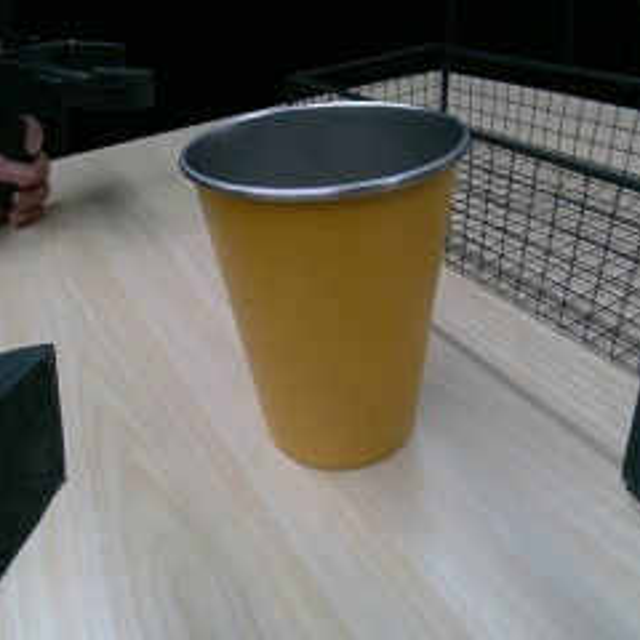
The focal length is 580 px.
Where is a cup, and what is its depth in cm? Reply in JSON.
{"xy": [329, 281], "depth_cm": 15.7}
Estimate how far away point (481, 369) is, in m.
0.250
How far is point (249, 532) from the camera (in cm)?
19.3
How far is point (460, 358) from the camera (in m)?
0.257
